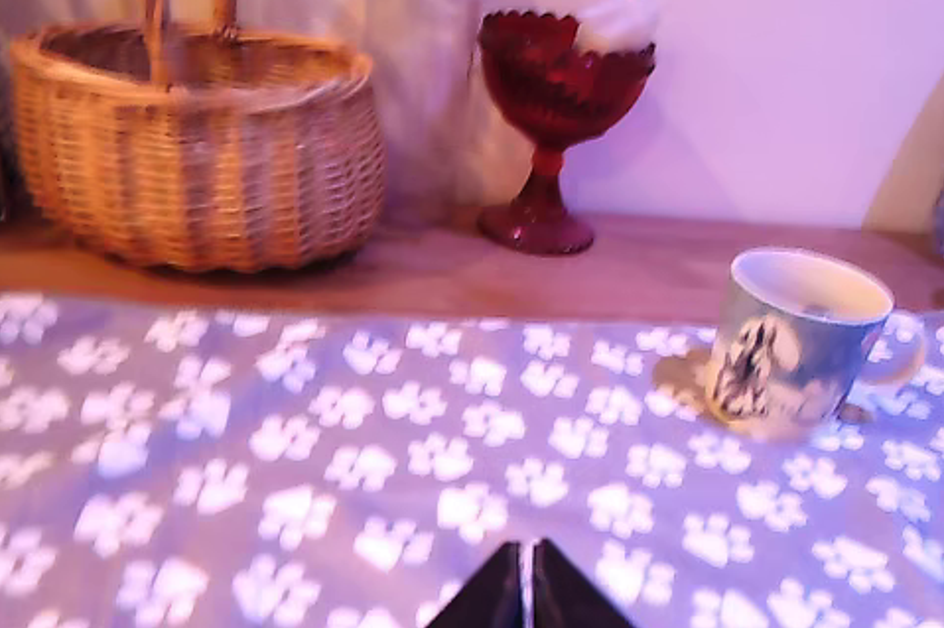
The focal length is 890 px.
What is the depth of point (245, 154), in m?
0.503
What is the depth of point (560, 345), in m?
0.531
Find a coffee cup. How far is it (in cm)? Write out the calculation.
Pixel: (799, 337)
Endpoints: (719, 325), (864, 362)
Size in pixels = √((864 - 719)² + (362 - 325)²) = 150 px
Physical size ≈ 7.4 cm
Depth = focal length · physical size / size in pixels = 890 · 7.4 / 150 = 43.9 cm
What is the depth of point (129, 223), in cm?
52.0
